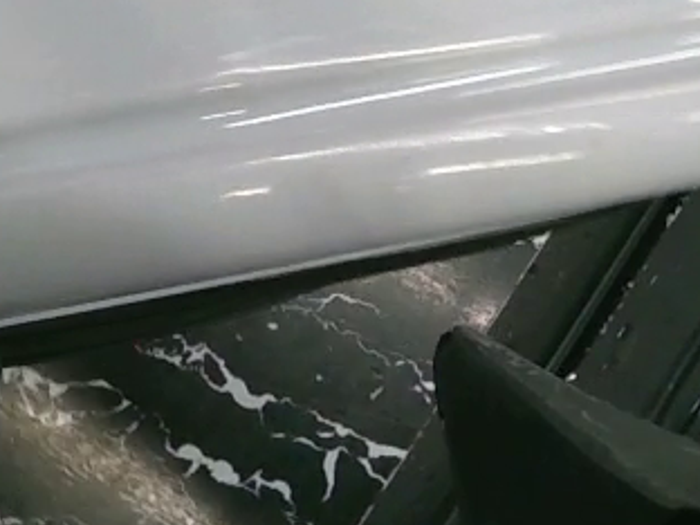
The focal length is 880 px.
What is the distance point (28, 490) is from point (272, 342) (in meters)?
0.118

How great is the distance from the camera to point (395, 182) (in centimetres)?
14.2

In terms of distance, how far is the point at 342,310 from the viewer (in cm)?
38.2

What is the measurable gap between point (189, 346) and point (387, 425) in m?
0.093

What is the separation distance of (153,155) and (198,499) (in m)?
0.263

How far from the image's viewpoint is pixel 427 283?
1.287 feet

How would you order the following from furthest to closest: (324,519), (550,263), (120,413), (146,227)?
(550,263)
(324,519)
(120,413)
(146,227)

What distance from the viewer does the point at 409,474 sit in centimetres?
39.4

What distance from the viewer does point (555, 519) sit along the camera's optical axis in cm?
10.3

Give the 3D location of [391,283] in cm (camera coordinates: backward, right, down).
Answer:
(-38.7, 1.7, 0.9)

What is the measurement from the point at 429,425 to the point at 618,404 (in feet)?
0.289

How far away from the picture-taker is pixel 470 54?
0.148 metres

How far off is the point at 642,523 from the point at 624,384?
351mm

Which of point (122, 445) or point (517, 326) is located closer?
point (122, 445)

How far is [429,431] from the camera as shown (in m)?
0.396

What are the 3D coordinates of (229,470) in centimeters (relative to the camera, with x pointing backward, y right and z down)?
(-37.1, -5.1, 8.8)

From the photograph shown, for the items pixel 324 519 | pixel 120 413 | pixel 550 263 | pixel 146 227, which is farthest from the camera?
pixel 550 263

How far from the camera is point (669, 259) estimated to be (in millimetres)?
422

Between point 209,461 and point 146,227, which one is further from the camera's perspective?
point 209,461

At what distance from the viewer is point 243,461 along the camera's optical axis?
37.2 centimetres

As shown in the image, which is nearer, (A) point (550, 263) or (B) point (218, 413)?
(B) point (218, 413)

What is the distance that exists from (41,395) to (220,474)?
8.2cm

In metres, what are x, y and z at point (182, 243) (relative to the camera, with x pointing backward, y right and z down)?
(-0.137, -0.027, -0.003)
